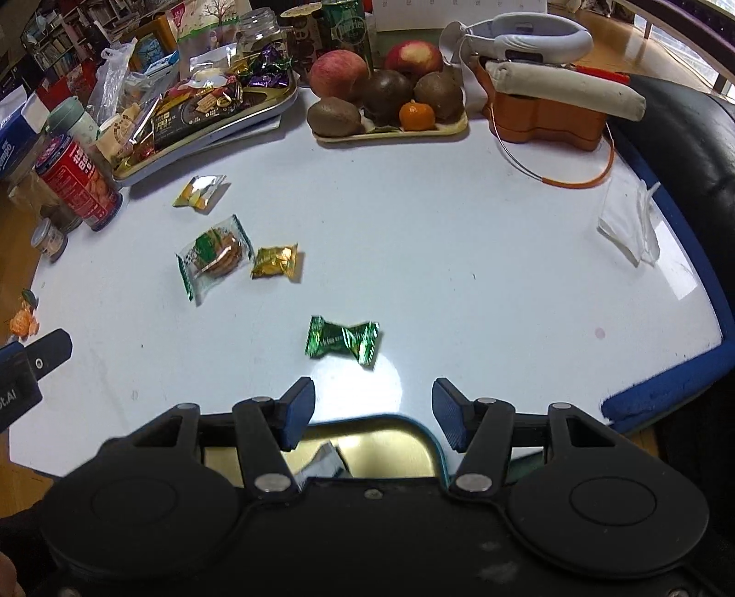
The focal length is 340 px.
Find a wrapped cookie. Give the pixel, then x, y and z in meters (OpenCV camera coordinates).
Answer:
(214, 254), at (-0.155, -0.044, 0.302)

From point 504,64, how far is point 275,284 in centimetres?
32.1

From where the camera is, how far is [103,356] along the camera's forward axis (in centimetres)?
29.7

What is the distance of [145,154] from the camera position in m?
0.368

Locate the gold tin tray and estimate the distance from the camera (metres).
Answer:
[386, 448], 0.227 metres

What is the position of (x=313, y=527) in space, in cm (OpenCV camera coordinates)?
(-1.0, 3.6, 4.5)

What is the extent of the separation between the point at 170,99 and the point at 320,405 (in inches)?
19.19

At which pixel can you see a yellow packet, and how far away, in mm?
(200,192), 356 mm

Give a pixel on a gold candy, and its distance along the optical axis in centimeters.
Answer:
[274, 261], 29.7 centimeters

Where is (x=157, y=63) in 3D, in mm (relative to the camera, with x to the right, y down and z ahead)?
(-571, -622, 599)

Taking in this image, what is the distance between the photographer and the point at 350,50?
37.9 cm

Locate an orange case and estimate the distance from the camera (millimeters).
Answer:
(547,114), 313 millimeters

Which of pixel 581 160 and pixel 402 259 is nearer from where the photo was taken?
pixel 402 259

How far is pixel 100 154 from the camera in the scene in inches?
14.33

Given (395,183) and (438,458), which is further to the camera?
(395,183)

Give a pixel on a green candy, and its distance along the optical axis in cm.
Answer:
[343, 340], 25.9 cm

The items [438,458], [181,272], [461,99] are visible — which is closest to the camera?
[438,458]

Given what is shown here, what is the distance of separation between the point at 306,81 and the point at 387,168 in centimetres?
25.1

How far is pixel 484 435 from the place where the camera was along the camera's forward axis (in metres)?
0.073

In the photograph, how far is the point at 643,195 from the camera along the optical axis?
276mm

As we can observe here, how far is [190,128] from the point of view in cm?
35.3

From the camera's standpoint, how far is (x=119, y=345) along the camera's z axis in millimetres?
300

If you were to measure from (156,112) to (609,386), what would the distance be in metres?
0.651
